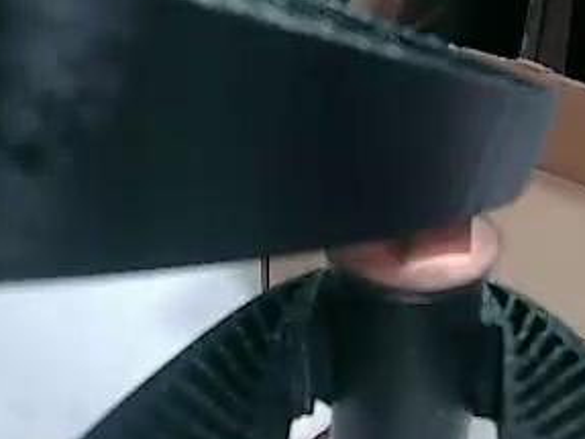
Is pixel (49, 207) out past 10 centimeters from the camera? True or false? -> False.
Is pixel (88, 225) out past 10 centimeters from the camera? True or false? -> False.
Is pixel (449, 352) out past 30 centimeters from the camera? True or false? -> False.
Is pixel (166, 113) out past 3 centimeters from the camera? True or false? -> True.
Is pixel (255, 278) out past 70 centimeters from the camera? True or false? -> False.
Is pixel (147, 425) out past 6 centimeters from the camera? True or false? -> True.
